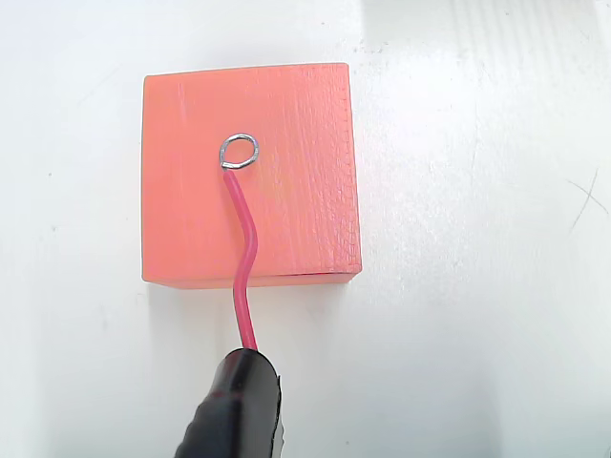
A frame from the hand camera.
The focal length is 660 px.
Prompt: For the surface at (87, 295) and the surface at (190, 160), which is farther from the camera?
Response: surface at (87, 295)

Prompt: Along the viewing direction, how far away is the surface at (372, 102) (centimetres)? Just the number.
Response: 20.5

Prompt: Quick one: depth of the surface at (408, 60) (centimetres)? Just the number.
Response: 20.7

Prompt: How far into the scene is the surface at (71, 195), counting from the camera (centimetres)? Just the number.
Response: 20.0

